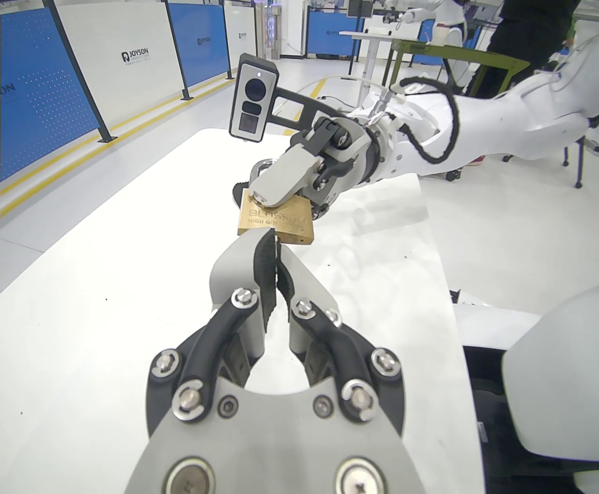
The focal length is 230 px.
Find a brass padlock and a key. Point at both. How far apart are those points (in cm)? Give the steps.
Brass padlock: at (275, 220), depth ≈ 13.0 cm
Key: at (277, 240), depth ≈ 13.2 cm
Gap across the image ≈ 1.2 cm
Depth gap = 13.2 - 13.0 = 0.2 cm
Distance = √(gap across the image² + depth gap²) = √(1.2² + 0.2²) = 1.2 cm
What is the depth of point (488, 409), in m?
0.470
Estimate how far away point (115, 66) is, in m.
2.015
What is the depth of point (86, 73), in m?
1.789
